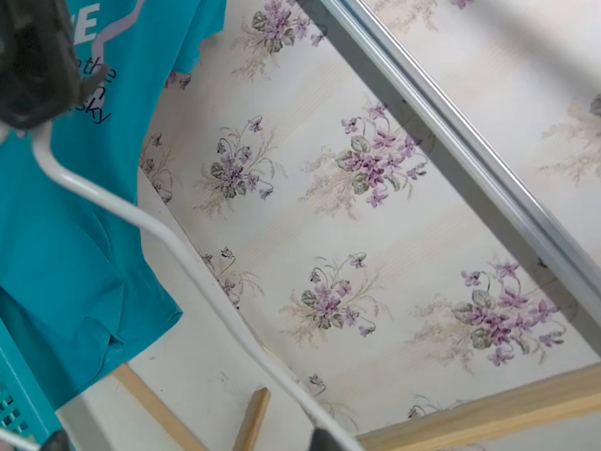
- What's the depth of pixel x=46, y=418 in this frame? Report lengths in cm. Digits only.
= 27.2
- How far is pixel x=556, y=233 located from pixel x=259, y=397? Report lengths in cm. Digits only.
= 38.2
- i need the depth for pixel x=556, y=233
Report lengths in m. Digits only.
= 0.514
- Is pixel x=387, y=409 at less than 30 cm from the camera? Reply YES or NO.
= NO
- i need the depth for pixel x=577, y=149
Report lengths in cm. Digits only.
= 52.9
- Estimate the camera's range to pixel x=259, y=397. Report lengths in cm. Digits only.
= 58.8
